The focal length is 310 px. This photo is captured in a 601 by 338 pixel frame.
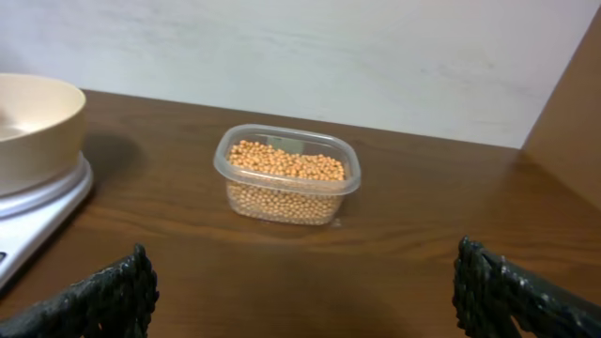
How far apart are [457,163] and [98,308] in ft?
1.940

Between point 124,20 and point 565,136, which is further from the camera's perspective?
point 565,136

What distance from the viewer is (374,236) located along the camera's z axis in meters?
0.358

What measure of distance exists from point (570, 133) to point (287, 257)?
601mm

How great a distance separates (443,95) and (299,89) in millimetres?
286

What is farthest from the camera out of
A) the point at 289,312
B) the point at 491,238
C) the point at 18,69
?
the point at 18,69

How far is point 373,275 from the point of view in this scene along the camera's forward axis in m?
0.307

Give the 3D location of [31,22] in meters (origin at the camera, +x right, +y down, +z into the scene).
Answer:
(-0.447, -0.245, 0.508)

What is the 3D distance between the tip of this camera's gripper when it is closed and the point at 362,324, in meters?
0.202

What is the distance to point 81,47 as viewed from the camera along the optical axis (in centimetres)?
53.0

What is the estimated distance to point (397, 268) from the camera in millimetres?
321

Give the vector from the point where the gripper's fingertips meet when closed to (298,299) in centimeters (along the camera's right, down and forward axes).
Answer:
(0.1, 8.3, 17.7)

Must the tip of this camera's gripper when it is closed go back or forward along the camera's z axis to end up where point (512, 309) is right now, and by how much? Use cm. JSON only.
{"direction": "back", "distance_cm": 2.9}

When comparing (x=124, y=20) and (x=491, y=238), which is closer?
(x=491, y=238)

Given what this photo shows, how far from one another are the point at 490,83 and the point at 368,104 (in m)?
0.239

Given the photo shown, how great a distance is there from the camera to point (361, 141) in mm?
572

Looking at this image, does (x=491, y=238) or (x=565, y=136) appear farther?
(x=565, y=136)

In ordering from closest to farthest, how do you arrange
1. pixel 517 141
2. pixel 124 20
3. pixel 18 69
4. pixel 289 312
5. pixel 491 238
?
pixel 289 312 < pixel 491 238 < pixel 124 20 < pixel 18 69 < pixel 517 141

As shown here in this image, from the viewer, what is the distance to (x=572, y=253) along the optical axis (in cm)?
38.7

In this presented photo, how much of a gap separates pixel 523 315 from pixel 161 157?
437 millimetres

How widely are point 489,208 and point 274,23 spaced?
451 mm

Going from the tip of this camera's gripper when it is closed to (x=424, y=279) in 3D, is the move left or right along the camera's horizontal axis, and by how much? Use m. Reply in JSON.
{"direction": "right", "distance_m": 0.131}

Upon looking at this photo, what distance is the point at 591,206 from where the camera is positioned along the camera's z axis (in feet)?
1.642

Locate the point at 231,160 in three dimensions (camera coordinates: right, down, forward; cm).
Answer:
(-7.4, -0.8, 34.0)

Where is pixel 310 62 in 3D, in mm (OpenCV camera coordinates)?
(23, -192, 557)

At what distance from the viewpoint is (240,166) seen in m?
0.305

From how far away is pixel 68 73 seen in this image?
1.816ft
